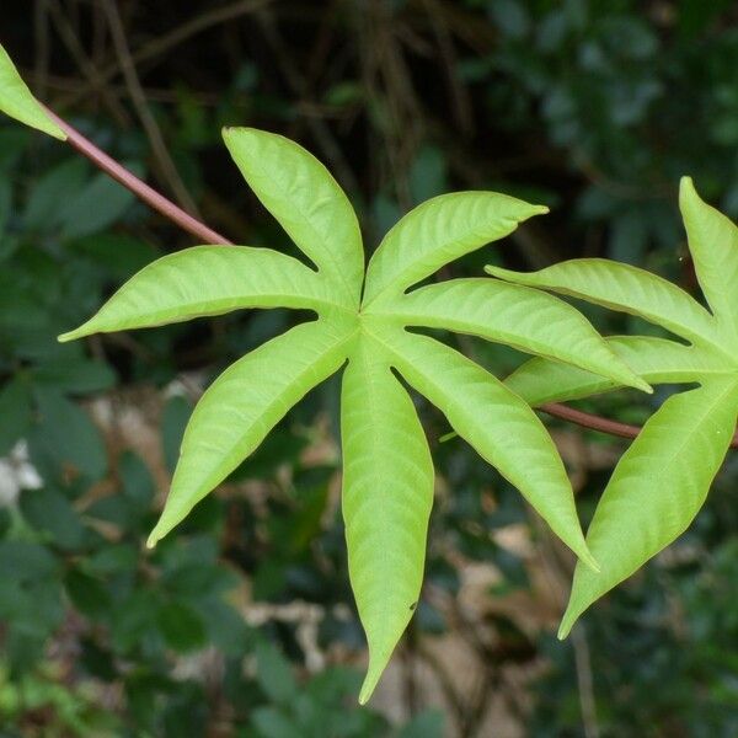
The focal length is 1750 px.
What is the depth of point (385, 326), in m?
0.465
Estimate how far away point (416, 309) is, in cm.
46.4
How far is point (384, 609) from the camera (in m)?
0.422
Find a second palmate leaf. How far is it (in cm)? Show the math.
Pixel: (370, 364)
Edges: (228, 143), (592, 561)
Apparent size = √((592 - 228)² + (561 - 143)²) = 554 px
Physical size ≈ 14.2 cm
Depth = focal length · physical size / apparent size = 1750 · 14.2 / 554 = 44.9 cm
